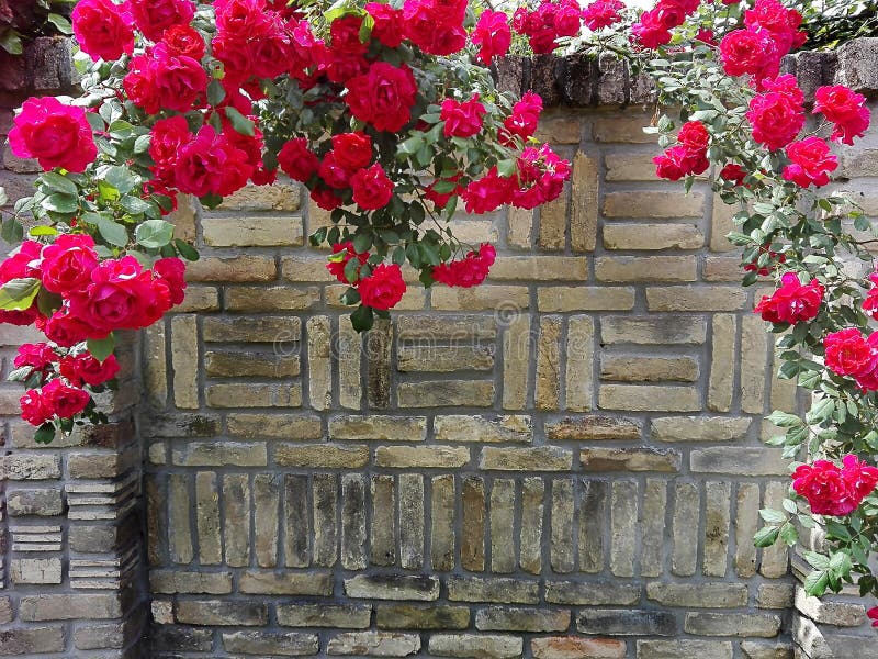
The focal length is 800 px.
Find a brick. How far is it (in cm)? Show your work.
Position in the image: (652, 331)
Edges: (600, 330), (706, 332)
Span in pixels = sqrt((706 - 600)^2 + (332 - 330)^2) = 106 px
True span: about 19.3 cm
Depth = focal length * true span / span in pixels = 800 * 19.3 / 106 = 145.7 cm
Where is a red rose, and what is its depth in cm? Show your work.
Position in the image: (53, 135)
Edges: (14, 119), (97, 154)
Span in pixels = sqrt((97 - 14)^2 + (154 - 119)^2) = 90 px
True span: about 10.6 cm
Depth = focal length * true span / span in pixels = 800 * 10.6 / 90 = 94.2 cm
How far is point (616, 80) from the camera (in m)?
1.405
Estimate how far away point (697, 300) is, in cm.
146.4
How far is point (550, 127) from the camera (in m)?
1.450
